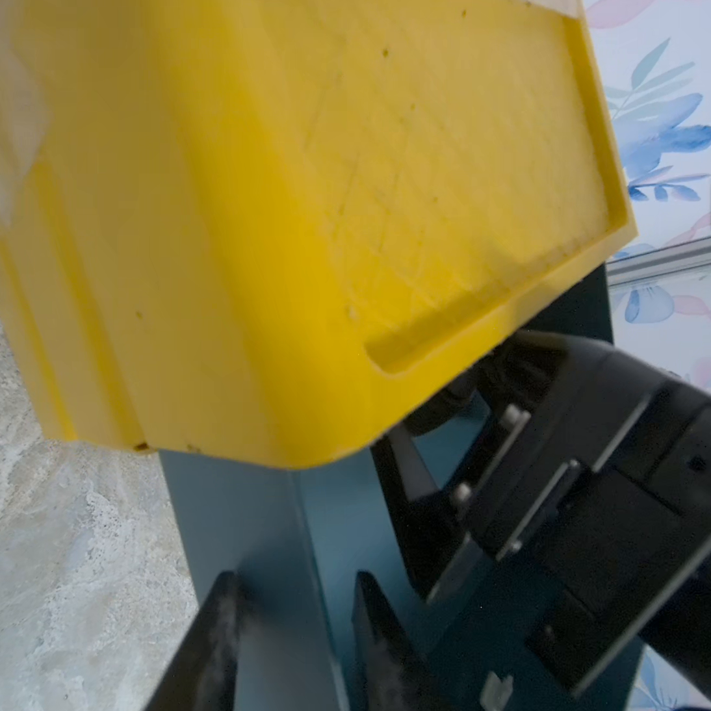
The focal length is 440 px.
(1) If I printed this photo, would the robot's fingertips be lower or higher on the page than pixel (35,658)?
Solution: The robot's fingertips are higher in the photo.
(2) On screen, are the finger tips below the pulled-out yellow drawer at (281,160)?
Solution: Yes.
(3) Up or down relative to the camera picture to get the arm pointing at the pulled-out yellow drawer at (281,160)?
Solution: The answer is up.
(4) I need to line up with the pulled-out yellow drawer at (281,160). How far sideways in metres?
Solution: Around 0.002m left.
